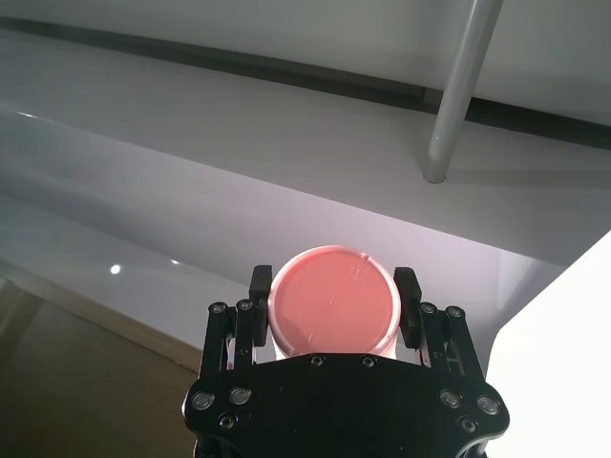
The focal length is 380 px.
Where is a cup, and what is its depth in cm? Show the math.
Position in the image: (332, 303)
Endpoints: (268, 301), (400, 301)
Size in the image = 400 - 268 = 132 px
Physical size ~ 5.2 cm
Depth = focal length * physical size / size in the image = 380 * 5.2 / 132 = 15.0 cm
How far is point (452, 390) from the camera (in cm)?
10.8
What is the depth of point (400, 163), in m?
0.811
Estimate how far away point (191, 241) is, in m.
1.147
